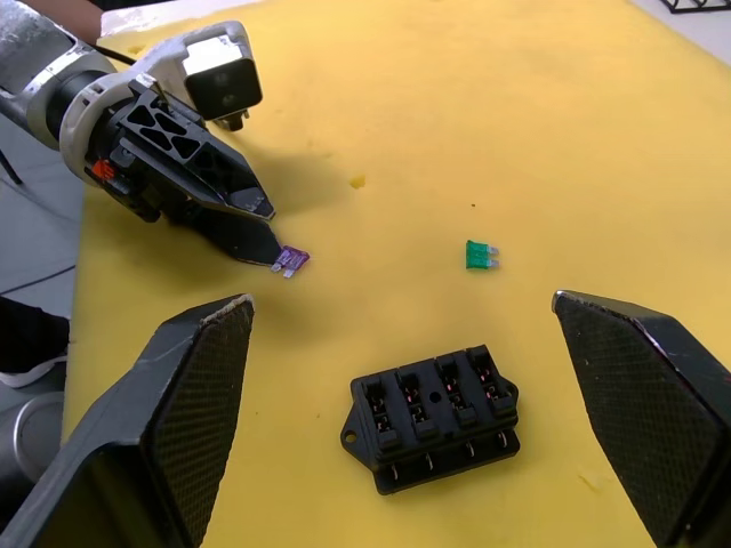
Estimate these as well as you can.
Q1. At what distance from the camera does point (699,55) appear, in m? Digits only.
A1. 0.383

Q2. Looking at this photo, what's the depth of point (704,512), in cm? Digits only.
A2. 6.2

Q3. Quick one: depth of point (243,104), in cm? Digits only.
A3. 25.6

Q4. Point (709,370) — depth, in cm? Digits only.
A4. 6.6

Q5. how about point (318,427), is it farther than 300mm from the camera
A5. no

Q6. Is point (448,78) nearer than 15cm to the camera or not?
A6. no

